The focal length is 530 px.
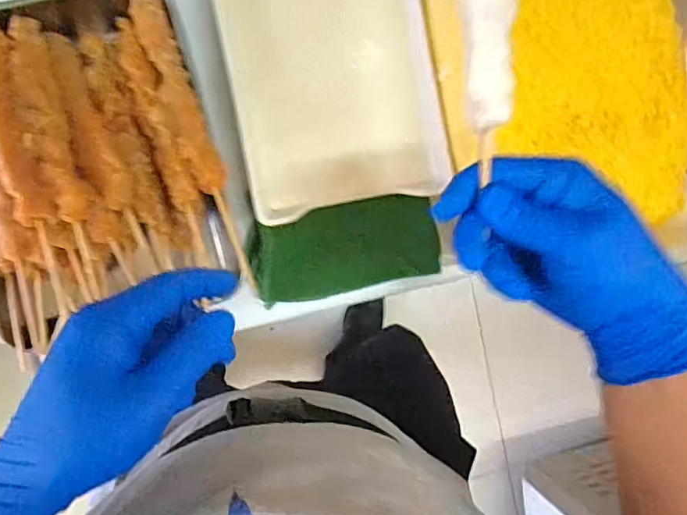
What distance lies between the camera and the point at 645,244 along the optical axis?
0.296 metres

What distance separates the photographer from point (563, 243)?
30.1cm

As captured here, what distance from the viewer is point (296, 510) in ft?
0.860

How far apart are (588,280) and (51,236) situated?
345 mm

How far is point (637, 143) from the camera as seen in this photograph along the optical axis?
47.8 cm

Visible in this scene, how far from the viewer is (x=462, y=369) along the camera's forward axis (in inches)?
61.67

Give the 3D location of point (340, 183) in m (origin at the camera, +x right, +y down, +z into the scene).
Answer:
(-0.003, -0.062, 0.449)

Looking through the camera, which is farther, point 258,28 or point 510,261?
point 258,28

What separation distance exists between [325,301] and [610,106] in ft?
0.999

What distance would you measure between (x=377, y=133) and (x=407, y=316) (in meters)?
1.133

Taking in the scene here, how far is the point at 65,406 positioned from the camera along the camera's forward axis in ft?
0.771

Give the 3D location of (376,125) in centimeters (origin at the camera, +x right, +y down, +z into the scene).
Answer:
(2.7, -11.4, 45.9)

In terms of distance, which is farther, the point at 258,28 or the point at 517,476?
the point at 517,476

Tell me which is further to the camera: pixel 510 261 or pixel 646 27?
pixel 646 27

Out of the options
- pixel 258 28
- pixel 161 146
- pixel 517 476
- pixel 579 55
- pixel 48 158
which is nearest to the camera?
pixel 48 158

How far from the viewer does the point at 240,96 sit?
0.432 meters

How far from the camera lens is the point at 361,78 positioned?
0.461 metres

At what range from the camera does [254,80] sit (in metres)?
0.438

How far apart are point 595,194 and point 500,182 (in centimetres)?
5.0

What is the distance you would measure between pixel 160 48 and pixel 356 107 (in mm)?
166

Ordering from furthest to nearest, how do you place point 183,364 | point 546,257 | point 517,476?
point 517,476
point 546,257
point 183,364

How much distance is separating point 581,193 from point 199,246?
0.844 feet

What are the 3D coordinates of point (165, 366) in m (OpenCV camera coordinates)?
(-0.089, 0.055, 0.258)
